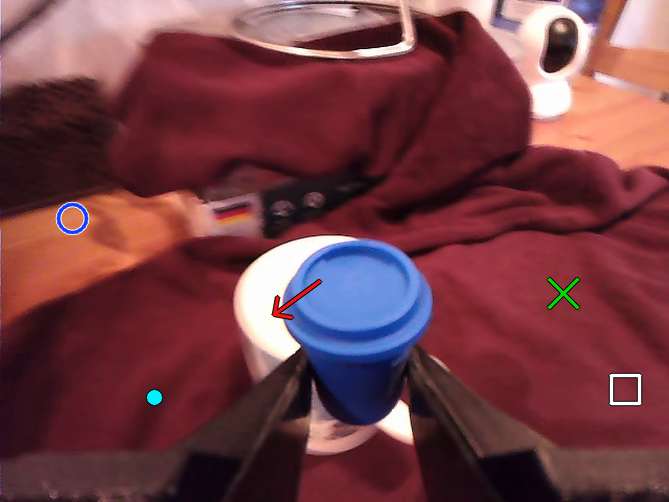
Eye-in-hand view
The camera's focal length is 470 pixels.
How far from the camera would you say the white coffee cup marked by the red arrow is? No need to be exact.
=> Roughly 206 mm.
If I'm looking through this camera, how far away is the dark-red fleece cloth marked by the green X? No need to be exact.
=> Roughly 334 mm.
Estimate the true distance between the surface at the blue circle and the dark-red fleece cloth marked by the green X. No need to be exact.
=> Roughly 385 mm.
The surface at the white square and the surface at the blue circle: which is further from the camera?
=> The surface at the blue circle.
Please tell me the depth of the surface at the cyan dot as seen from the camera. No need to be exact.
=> Roughly 252 mm.
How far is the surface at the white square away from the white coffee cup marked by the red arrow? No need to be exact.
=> Roughly 212 mm.
